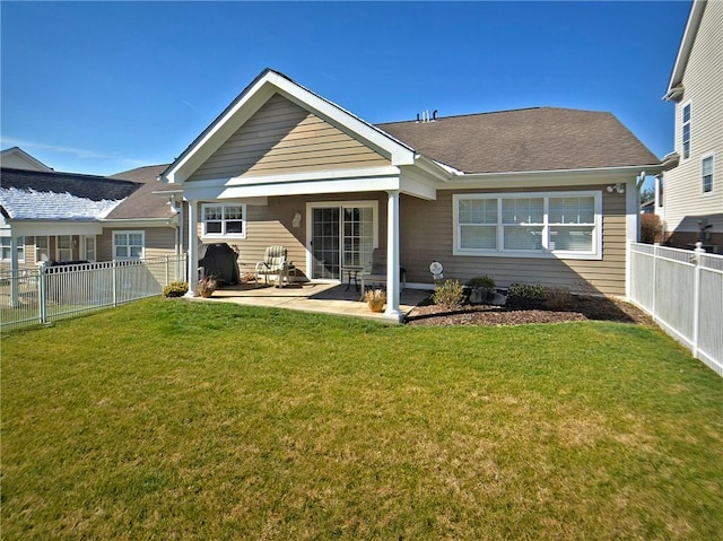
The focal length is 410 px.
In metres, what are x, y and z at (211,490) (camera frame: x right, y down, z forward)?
(-1.12, 1.64, 3.03)

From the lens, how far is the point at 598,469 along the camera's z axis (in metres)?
3.19

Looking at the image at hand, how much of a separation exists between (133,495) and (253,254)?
11095mm

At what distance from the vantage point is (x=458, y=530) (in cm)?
263

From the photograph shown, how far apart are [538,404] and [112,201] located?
20401 millimetres

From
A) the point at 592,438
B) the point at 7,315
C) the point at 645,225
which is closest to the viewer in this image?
the point at 592,438

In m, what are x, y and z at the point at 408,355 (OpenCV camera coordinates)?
(0.67, 1.22, 5.85)

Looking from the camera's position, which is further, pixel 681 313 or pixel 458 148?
pixel 458 148

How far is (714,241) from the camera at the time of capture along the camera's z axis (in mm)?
13867

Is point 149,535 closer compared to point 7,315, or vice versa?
point 149,535

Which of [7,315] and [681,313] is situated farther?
[7,315]

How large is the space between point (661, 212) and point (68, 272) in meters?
23.8

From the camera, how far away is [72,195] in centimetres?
1809

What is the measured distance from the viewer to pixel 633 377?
16.1 ft

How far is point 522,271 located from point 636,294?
2448 millimetres

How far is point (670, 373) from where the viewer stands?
501cm

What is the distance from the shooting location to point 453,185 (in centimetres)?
1059

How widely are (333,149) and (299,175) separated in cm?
95

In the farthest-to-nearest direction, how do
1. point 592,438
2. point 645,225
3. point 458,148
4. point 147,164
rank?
point 147,164 → point 645,225 → point 458,148 → point 592,438

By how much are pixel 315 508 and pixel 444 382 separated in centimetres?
243

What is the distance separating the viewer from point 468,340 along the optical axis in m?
6.43

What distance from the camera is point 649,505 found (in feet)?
9.16

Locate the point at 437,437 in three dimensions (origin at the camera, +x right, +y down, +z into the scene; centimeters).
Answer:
(69, 152, 369)
